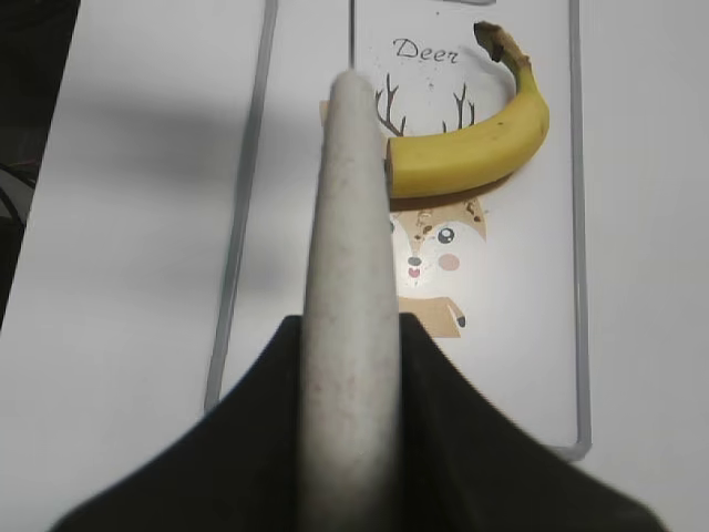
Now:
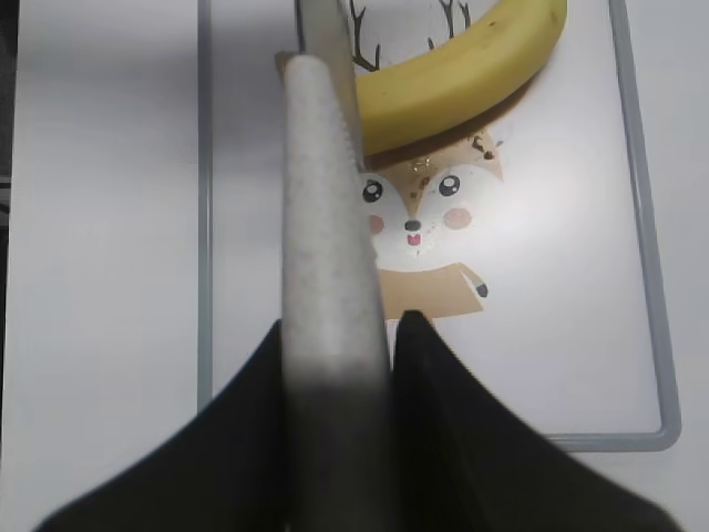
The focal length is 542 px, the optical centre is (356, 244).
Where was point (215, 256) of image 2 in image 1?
[241, 256]
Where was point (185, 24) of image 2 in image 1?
[243, 59]
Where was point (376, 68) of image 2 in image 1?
[400, 134]
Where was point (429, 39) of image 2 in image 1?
[443, 122]
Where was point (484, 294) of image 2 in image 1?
[462, 324]
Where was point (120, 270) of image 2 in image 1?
[145, 253]
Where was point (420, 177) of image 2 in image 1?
[424, 225]
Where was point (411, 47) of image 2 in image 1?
[429, 124]
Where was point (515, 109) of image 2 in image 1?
[500, 189]
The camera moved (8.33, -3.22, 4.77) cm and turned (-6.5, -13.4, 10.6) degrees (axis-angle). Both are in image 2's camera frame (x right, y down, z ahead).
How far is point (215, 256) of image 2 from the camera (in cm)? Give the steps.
In image 1: (241, 256)
Lens distortion: small
Corrected for the turn = (241, 256) rotated by (6.5, 13.4, -10.6) degrees = (367, 204)
Parallax in x = 367 - 215 = 152 px
Pixels from centre = 367 - 356 = 11 px
Depth = (focal length * move right - pixels from centre * move ahead) / parallax = (542 * 8.33 - 11 * 4.77) / 152 = (4514.86 - 52.47) / 152 = 4462.39 / 152 = 29.4 cm
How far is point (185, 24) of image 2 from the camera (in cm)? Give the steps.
In image 1: (243, 59)
Lens distortion: small
Corrected for the turn = (243, 59) rotated by (6.5, 13.4, -10.6) degrees = (331, 7)
Parallax in x = 331 - 185 = 146 px
Pixels from centre = 331 - 356 = -25 px
Depth = (focal length * move right - pixels from centre * move ahead) / parallax = (542 * 8.33 - (-25) * 4.77) / 146 = (4514.86 - (-119.25)) / 146 = 4634.11 / 146 = 31.7 cm
